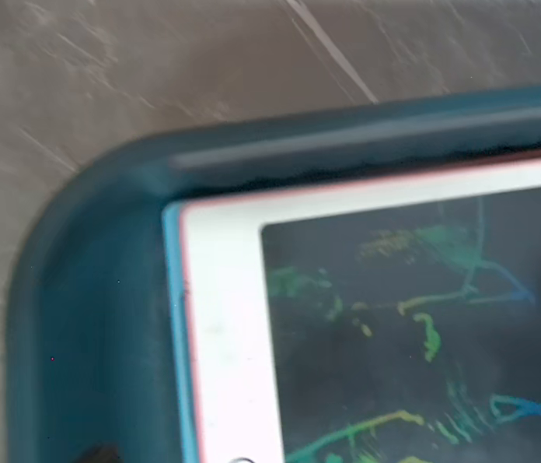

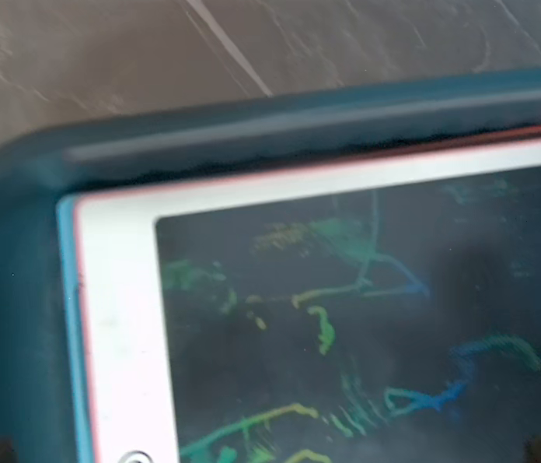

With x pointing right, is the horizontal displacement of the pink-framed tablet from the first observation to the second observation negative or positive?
negative
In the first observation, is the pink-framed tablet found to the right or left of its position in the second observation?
right
